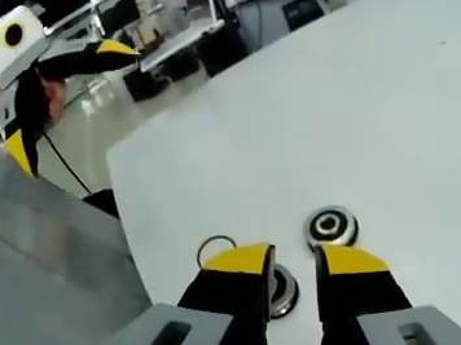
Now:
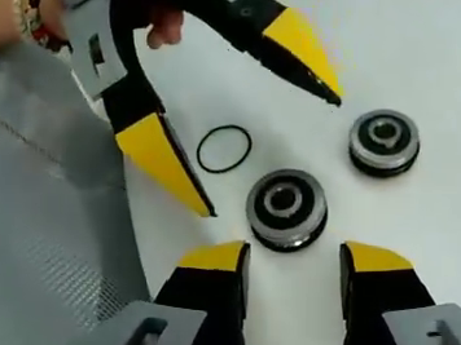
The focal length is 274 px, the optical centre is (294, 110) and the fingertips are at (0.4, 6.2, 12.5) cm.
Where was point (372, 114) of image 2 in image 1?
[318, 211]
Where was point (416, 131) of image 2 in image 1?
[352, 217]
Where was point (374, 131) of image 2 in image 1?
[320, 225]
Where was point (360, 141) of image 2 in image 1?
[312, 235]
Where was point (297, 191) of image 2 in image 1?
[273, 278]
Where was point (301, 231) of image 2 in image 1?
[280, 303]
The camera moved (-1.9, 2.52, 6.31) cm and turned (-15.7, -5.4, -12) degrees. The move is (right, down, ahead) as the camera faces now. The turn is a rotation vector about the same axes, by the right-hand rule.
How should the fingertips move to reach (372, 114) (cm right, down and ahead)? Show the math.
Match in image 1: (318, 211)
Lens distortion: small
Corrected for the turn = (318, 211) rotated by (15.7, 5.4, 12) degrees = (329, 138)
Shift in x = 329 - 372 = -43 px
Pixels from centre = 329 - 294 = 35 px
Depth = (focal length × move right - pixels from centre × move ahead) / shift = (274 × (-1.9) - 35 × 6.31) / (-43) = (-520.6 - 220.85) / (-43) = -741.45 / (-43) = 17.2 cm
Right of the camera = (x - centre x) × depth / focal length = (372 - 294) × 17.2 / 274 = 4.9 cm
Down from the camera = (y - centre y) × depth / focal length = (114 - 110) × 17.2 / 274 = 0.3 cm
From the fingertips = (right, down, depth) - fingertips = (4.9, 0.3, 17.2) - (0.4, 6.2, 12.5) = (4.5, -5.9, 4.7) cm
Between the fingers? no
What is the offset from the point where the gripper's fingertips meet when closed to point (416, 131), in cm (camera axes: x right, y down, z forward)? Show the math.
Match in image 1: (352, 217)
Lens distortion: too large to triangulate
Depth ≈ 14.7 cm
Right of the camera ≈ 7.0 cm
Down from the camera ≈ 1.2 cm
From the fingertips = (right, down, depth) - fingertips = (7.0, 1.2, 14.7) - (0.4, 6.2, 12.5) = (6.6, -5.0, 2.2) cm
Between the fingers? no
